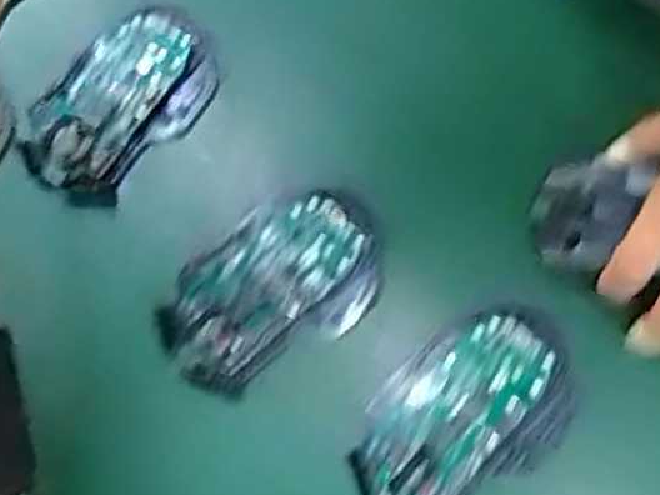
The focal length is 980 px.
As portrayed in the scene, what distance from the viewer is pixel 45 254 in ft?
1.697

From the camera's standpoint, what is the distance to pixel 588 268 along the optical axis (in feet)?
1.502

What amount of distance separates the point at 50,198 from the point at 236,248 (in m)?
0.104

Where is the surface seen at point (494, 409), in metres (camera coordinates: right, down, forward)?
(0.076, 0.075, 0.453)

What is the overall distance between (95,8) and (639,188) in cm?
30.0

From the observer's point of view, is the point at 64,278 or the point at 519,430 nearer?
the point at 519,430

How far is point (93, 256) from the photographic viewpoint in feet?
1.687

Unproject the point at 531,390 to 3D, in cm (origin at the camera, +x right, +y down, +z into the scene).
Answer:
(9.4, 6.7, 45.5)

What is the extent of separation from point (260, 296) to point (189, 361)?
0.148 feet

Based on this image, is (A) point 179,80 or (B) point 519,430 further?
(A) point 179,80

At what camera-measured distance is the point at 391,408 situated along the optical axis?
0.464 meters

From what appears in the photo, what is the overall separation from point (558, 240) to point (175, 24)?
236mm

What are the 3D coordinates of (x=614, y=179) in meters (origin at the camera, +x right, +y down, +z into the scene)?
(0.136, -0.032, 0.459)

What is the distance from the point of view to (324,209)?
49.3 centimetres

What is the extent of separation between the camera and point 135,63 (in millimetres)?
529

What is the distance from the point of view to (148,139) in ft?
1.712

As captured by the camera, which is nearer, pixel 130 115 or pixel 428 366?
pixel 428 366

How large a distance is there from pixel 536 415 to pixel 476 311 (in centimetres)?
5.7

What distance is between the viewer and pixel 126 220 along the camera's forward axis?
51.5cm

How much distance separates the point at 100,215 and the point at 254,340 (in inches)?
4.25

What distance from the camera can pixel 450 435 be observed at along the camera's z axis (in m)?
0.450
